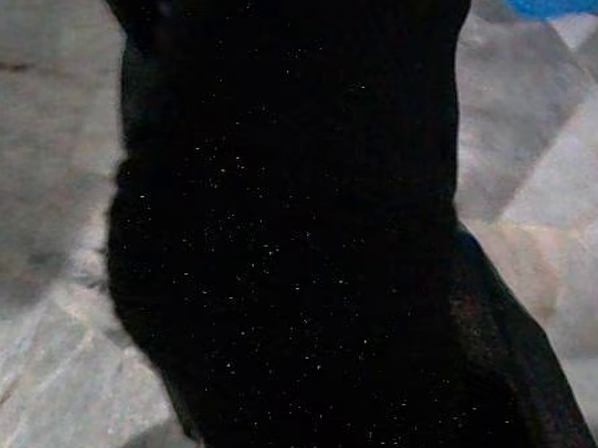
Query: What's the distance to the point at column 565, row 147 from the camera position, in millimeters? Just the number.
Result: 820
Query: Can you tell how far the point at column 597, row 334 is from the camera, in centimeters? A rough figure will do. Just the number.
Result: 72
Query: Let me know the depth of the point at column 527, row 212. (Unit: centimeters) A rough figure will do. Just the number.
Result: 78
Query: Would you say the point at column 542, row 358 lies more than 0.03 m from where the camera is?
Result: yes
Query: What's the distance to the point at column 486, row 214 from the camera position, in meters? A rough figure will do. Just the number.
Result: 0.78
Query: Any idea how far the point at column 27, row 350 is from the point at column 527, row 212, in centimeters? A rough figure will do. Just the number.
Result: 70
